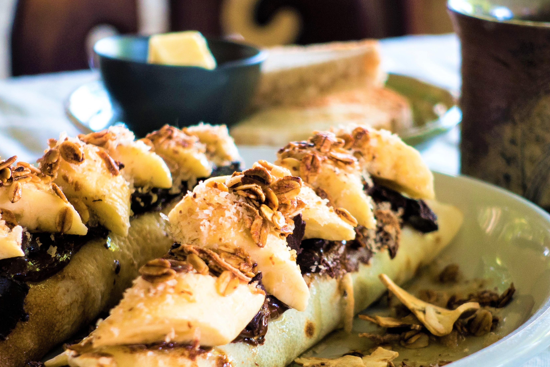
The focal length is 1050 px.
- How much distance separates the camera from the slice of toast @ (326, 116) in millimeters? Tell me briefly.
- Approximately 633 mm.
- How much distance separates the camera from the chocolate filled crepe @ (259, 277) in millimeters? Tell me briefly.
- Approximately 363 mm.
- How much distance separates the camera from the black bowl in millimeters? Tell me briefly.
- Approximately 566 mm.
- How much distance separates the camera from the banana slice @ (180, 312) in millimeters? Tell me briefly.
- Approximately 330 mm.
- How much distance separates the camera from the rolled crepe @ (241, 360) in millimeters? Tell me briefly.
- Approximately 363 mm.
